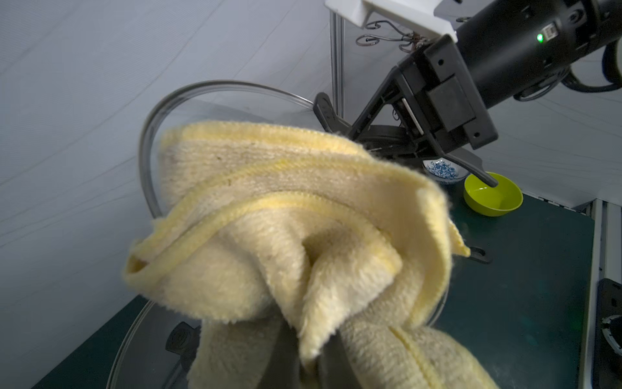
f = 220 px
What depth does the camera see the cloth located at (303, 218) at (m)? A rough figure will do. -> The camera is 0.07 m from the cloth located at (303, 218).
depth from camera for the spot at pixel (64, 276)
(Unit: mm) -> Depth: 377 mm.
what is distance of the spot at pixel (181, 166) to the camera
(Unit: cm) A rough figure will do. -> Somewhere near 7 cm.
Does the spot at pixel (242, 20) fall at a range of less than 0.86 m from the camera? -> Yes
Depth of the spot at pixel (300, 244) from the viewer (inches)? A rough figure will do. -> Roughly 3 in.
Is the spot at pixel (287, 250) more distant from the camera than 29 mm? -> Yes
